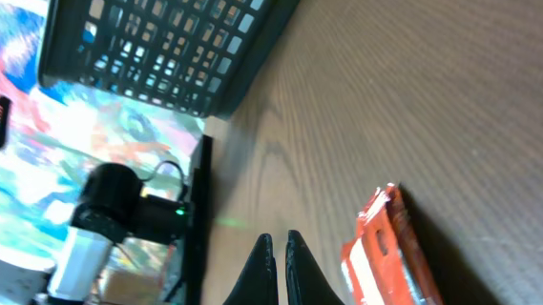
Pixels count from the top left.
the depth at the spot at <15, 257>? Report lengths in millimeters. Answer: 1318 mm
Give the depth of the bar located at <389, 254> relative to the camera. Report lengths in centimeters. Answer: 13 cm
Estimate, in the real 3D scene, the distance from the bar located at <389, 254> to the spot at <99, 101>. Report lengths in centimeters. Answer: 99 cm
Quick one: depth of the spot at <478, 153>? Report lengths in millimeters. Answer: 131 mm
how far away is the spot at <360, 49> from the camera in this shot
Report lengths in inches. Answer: 10 in
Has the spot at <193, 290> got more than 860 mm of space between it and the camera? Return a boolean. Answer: false
